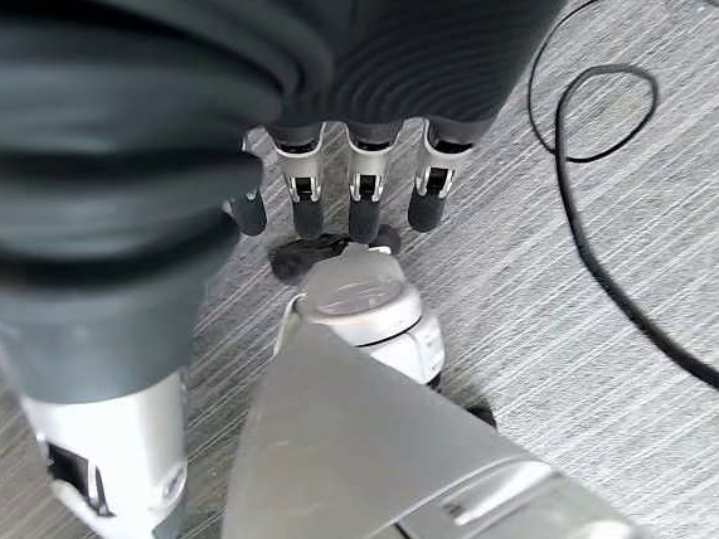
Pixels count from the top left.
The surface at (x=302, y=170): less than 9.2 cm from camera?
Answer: nope
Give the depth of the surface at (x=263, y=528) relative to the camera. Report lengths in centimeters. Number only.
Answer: 9.3
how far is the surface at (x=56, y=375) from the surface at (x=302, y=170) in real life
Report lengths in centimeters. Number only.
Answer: 11.5
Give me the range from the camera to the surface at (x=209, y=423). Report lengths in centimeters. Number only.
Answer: 60.5
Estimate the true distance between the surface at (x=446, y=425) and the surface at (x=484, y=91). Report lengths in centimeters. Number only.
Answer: 8.6
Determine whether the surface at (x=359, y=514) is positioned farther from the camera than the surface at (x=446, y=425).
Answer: nope
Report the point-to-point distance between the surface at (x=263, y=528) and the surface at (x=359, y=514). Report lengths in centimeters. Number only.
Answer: 2.5
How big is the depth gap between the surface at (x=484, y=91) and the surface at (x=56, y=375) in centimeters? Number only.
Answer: 3.5
